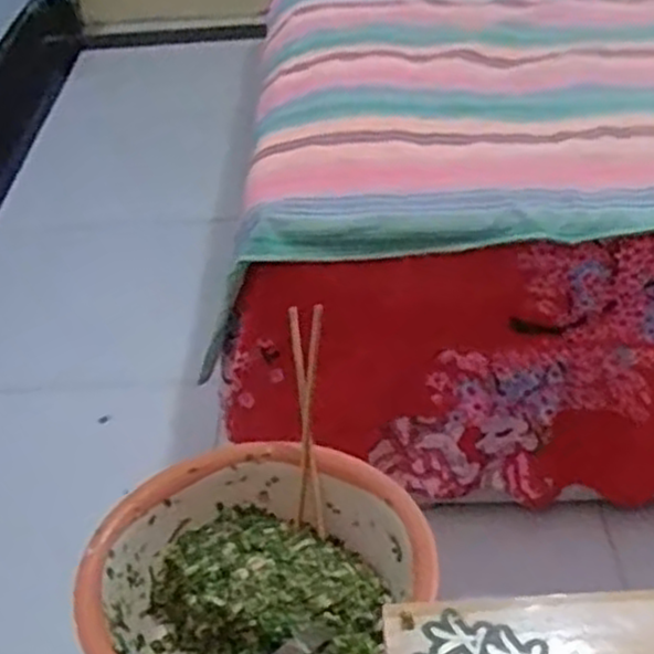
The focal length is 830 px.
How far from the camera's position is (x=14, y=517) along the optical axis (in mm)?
1501

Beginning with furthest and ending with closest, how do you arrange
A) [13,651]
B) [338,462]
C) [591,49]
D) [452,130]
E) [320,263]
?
[13,651], [591,49], [452,130], [320,263], [338,462]

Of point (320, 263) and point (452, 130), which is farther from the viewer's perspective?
point (452, 130)

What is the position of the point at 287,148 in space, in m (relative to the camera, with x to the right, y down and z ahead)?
(-0.048, -0.210, 1.078)

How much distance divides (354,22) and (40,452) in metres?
0.889

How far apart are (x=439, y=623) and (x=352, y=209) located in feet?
1.985

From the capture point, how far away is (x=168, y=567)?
0.749 metres

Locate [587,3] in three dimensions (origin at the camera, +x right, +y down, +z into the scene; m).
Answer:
(0.435, -0.524, 1.524)

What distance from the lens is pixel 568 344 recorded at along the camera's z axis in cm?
104.6

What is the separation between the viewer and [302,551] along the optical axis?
73.6 cm

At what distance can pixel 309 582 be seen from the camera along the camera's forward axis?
703mm

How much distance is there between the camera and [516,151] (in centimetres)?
106.9

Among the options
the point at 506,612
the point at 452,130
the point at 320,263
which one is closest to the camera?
the point at 506,612

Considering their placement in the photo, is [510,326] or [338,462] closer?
[338,462]

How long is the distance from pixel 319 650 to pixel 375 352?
0.465 meters

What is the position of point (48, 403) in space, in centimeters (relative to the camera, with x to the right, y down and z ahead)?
(-50.4, 14.2, 149.5)

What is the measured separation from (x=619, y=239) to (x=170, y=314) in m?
0.907

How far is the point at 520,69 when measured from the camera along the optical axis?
123.7cm

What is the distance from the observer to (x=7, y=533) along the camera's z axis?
4.932 ft

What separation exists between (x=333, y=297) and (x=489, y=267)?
0.184 m

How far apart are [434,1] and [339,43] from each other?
0.997ft

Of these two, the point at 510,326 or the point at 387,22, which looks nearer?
the point at 510,326

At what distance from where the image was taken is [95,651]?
59.7 cm
